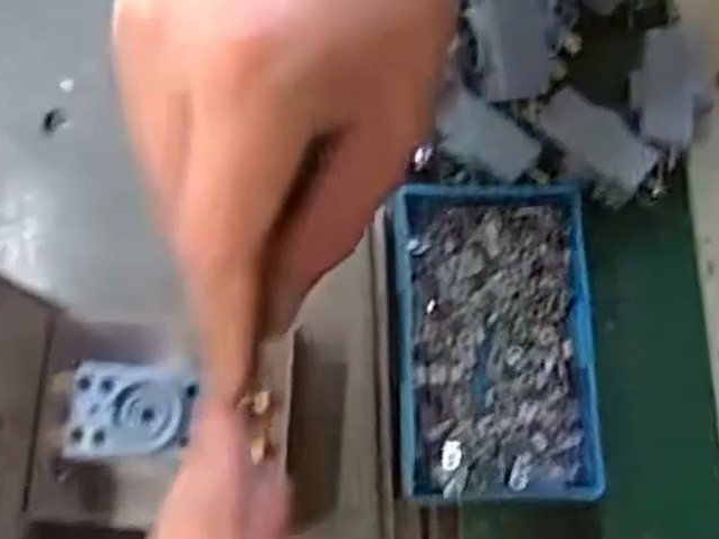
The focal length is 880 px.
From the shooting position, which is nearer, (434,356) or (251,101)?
(251,101)

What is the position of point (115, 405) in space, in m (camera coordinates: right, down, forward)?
(-0.073, 0.041, 0.266)

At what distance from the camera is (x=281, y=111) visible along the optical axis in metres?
0.18

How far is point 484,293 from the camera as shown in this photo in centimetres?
33.8

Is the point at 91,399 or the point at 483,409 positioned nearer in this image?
the point at 91,399

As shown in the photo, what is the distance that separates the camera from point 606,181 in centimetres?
33.5

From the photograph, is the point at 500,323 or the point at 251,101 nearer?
the point at 251,101

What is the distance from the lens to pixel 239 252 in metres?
0.19

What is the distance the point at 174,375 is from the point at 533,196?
15.0cm

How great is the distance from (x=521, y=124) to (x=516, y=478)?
0.13 meters

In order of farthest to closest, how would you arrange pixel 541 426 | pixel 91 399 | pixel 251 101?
pixel 541 426, pixel 91 399, pixel 251 101

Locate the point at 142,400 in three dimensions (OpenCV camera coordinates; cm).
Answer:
(-6.5, 3.9, 26.6)

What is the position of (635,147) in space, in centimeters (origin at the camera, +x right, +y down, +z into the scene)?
(10.5, -4.7, 33.2)

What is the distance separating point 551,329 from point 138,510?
161mm

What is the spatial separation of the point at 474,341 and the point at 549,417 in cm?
4.0

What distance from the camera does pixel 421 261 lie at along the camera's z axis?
0.34 meters

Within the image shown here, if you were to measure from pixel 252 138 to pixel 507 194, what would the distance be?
17.0cm

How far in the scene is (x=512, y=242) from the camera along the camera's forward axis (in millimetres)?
339

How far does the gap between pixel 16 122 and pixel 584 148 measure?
217 mm

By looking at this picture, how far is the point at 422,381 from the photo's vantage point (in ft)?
1.07

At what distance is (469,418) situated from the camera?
1.063 ft

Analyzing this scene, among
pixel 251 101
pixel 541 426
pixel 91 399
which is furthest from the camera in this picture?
pixel 541 426

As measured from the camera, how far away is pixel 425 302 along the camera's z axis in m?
0.33
